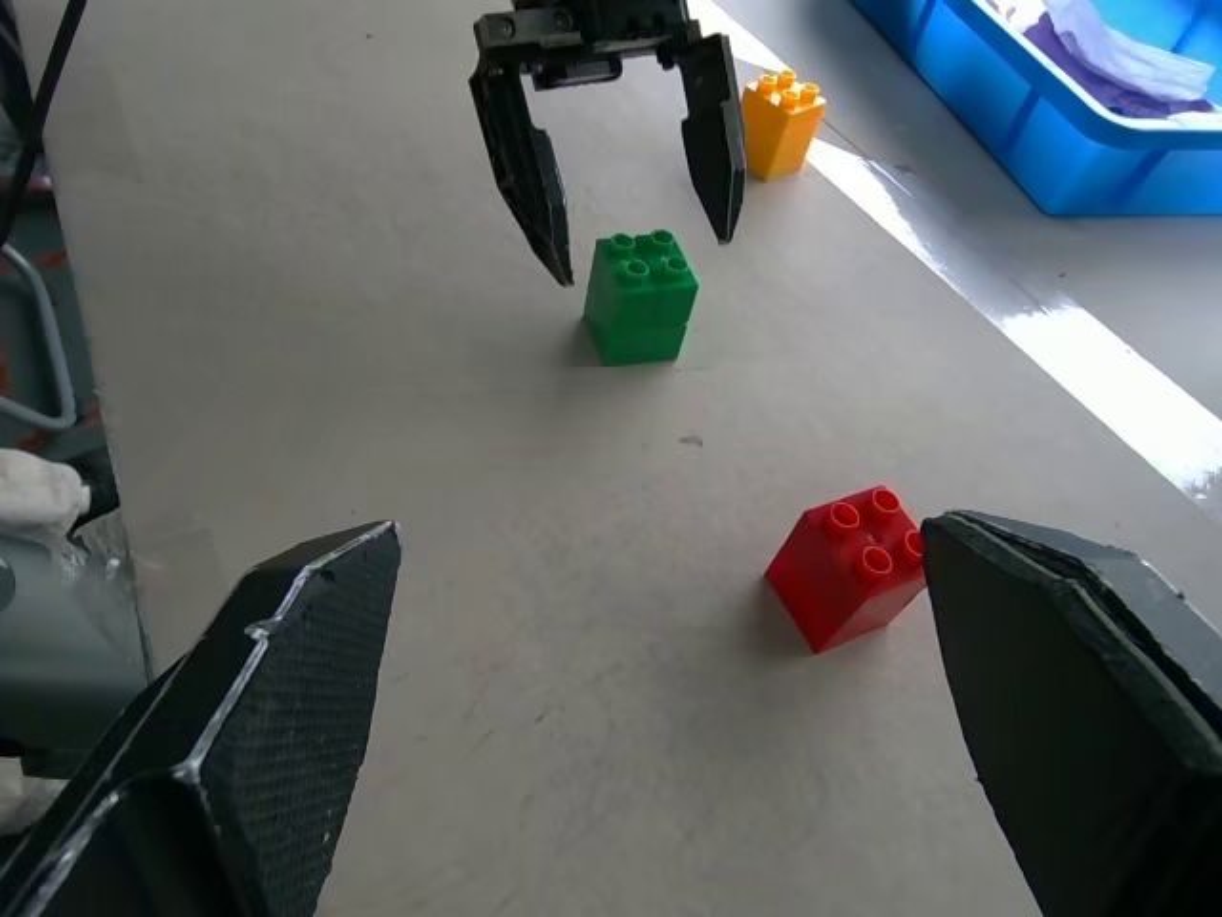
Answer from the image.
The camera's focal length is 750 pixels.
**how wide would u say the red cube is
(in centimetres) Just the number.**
4.5

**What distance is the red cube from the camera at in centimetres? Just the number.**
20.3

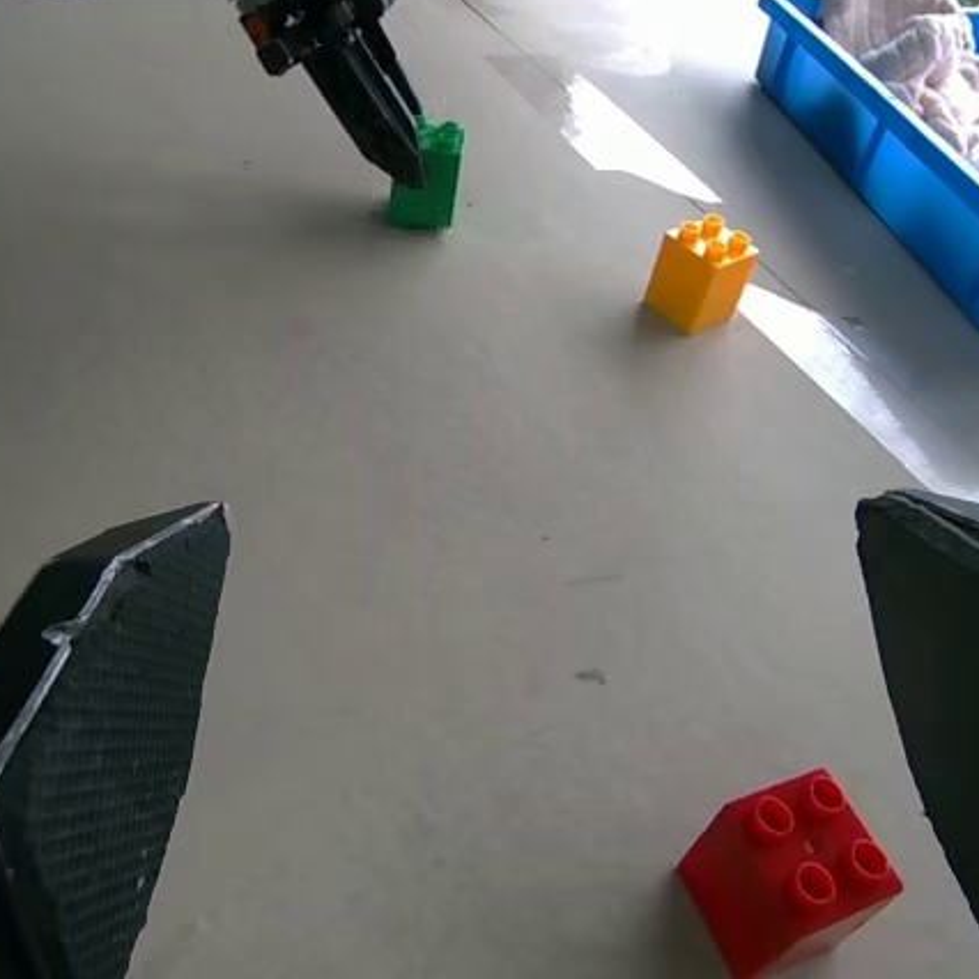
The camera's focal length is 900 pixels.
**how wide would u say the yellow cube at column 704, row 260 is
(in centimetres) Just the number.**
3.7

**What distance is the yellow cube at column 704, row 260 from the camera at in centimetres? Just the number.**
36.2

